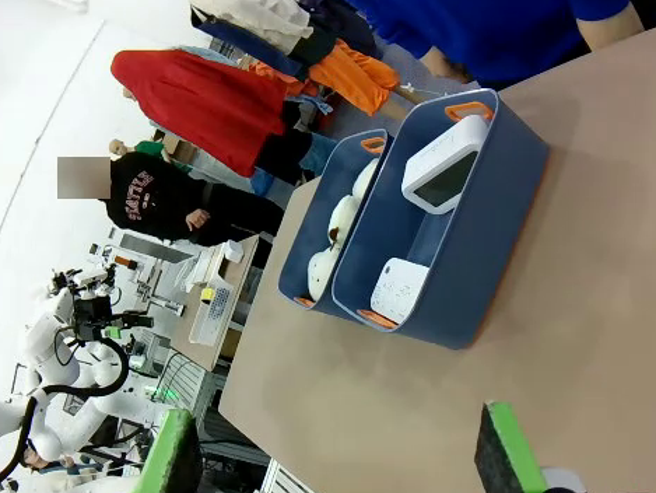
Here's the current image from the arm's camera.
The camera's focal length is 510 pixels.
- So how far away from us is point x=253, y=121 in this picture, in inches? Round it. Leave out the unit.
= 104
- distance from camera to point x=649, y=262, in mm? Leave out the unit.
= 361
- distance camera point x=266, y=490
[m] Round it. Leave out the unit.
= 1.09
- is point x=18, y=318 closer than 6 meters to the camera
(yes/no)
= Yes.
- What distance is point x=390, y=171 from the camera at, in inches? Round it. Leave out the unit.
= 28
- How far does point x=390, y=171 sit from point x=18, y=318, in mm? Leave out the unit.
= 4741
